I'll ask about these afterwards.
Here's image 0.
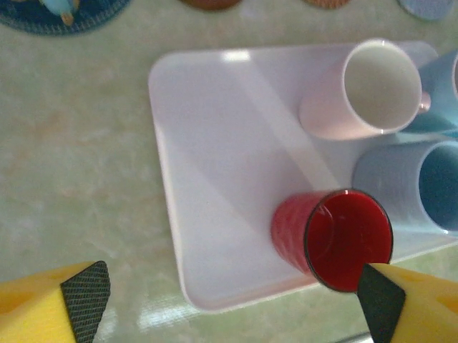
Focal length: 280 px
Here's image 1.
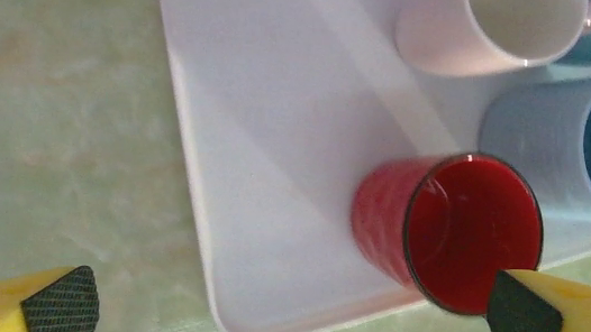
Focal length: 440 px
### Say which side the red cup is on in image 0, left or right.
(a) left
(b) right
b

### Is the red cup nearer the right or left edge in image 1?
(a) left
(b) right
b

